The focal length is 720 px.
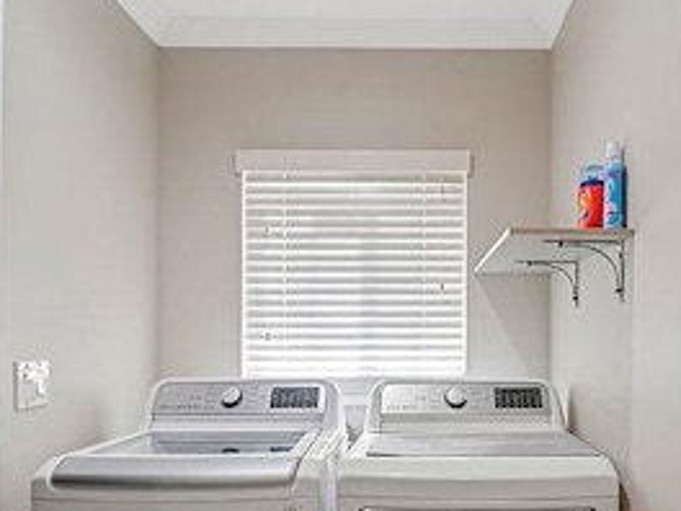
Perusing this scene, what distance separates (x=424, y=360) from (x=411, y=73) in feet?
3.72

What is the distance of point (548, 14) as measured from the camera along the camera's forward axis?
106 inches

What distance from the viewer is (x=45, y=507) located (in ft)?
5.77

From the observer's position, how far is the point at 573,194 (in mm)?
2399

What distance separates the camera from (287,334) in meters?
2.93

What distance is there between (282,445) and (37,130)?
3.69 ft

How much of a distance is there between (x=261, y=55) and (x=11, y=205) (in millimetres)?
1362

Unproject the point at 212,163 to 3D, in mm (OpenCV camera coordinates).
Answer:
(-485, -346, 3012)

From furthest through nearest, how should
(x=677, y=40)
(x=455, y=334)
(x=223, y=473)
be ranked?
1. (x=455, y=334)
2. (x=223, y=473)
3. (x=677, y=40)

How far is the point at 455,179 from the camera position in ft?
9.52

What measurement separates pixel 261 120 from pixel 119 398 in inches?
47.3

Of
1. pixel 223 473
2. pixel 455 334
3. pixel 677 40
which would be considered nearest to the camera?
pixel 677 40

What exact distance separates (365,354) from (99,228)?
1.08 meters

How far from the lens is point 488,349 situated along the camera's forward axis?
2.81 meters

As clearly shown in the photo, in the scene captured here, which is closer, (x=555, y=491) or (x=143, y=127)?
(x=555, y=491)

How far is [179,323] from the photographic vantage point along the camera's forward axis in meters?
2.96

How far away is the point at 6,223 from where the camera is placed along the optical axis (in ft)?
6.24

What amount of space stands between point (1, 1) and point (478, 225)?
1.72m

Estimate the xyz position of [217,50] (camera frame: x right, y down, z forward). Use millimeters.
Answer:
(-457, -786, 3030)

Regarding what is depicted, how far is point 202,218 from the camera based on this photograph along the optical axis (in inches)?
118

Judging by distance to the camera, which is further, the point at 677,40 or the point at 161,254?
the point at 161,254

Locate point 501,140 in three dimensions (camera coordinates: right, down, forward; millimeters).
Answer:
(656, -447, 2891)
